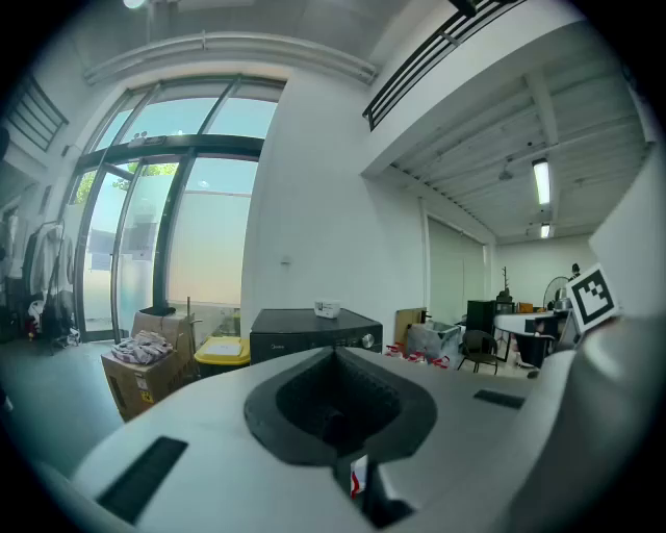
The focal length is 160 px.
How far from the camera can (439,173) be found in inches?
70.73

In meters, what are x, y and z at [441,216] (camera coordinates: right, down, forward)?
(1.991, -0.978, 2.387)

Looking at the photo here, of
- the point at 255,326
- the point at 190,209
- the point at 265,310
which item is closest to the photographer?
the point at 255,326

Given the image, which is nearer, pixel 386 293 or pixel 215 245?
pixel 215 245

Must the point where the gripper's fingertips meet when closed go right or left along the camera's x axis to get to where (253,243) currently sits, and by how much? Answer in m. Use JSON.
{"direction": "left", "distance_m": 0.685}

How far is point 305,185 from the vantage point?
148.3 centimetres

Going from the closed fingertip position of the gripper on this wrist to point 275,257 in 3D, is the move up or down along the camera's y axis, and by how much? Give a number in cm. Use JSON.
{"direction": "up", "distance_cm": 16.7}

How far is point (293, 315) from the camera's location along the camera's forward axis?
844mm

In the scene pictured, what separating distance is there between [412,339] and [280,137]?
2893mm

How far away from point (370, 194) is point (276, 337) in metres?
1.876

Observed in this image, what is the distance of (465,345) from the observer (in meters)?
1.657

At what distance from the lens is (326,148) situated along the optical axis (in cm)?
159.2

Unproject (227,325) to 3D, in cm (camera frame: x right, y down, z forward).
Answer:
(-109.8, 58.5, 143.8)

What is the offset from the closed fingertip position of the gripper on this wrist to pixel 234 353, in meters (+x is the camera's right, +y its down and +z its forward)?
(-0.628, 0.484, 0.739)

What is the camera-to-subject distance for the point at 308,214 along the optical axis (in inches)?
58.48

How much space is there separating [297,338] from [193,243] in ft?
5.381

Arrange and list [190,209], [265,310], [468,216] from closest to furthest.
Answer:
[265,310], [190,209], [468,216]

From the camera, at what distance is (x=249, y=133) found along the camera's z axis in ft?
5.110

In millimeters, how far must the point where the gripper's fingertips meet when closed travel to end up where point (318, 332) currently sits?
527

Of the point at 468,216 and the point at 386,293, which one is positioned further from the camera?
the point at 468,216

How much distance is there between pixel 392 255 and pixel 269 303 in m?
1.512

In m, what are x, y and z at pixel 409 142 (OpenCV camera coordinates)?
(0.761, -1.244, 1.169)

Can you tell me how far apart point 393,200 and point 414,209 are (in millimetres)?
442

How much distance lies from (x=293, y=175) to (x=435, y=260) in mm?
2512

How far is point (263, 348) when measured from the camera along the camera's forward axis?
516 millimetres

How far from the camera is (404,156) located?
5.435 ft

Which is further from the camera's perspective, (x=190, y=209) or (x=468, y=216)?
(x=468, y=216)
